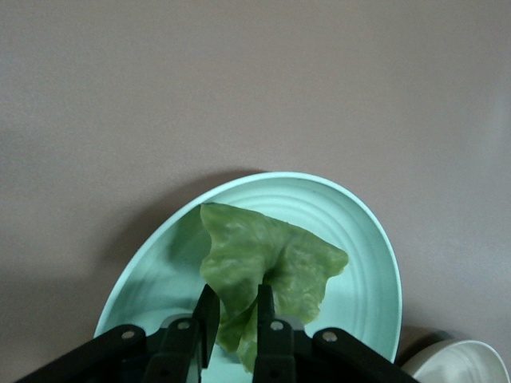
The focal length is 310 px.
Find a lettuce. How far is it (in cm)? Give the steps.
Pixel: (263, 267)
Edges: (217, 333), (281, 221)
Span in pixels = sqrt((281 - 217)^2 + (333 - 221)^2) = 129 px
Real span: about 6.5 cm
Distance from the camera = focal length * real span / span in pixels = 310 * 6.5 / 129 = 15.6 cm
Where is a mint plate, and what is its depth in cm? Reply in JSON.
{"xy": [367, 264], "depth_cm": 22.2}
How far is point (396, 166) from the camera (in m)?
0.249
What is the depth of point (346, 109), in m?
0.223
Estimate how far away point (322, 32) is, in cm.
21.0
